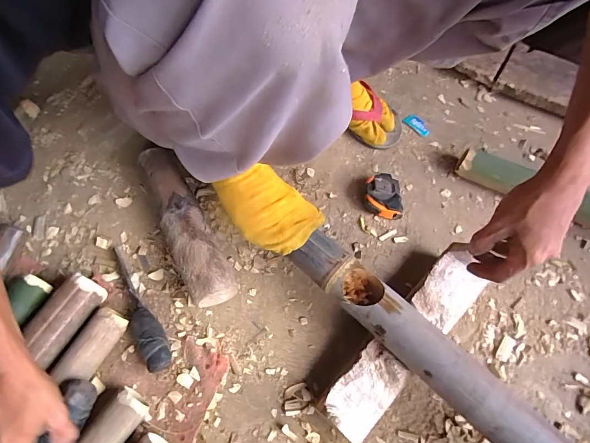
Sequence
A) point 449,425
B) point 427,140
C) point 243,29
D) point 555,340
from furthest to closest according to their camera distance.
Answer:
point 427,140 → point 555,340 → point 449,425 → point 243,29

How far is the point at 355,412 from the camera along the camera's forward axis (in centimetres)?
45.0

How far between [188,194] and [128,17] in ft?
1.336

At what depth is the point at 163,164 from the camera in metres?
0.550

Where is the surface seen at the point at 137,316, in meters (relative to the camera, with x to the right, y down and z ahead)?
(-0.215, 0.130, 0.481)

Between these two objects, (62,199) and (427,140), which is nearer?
(62,199)

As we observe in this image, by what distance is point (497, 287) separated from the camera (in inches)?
22.68

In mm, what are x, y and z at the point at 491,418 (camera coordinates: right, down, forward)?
(204, 207, 398)

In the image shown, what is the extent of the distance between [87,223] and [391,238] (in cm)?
48.6

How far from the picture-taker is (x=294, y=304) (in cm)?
54.6

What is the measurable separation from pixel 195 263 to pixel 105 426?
0.716 feet

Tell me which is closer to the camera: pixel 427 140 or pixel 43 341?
pixel 43 341

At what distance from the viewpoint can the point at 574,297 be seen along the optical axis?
580 mm

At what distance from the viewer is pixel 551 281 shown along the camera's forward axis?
58.9 centimetres

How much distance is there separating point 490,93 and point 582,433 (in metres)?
0.563

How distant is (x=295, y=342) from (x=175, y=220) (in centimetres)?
24.5

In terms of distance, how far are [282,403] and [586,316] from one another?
458 millimetres

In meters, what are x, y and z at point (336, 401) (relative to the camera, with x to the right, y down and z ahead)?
(0.050, 0.224, 0.457)

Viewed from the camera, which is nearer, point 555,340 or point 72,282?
point 72,282

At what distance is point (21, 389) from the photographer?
0.321 m

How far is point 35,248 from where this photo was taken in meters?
0.544

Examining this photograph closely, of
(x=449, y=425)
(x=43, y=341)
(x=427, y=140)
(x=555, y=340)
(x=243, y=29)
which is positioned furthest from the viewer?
(x=427, y=140)

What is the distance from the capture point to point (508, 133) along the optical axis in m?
0.700
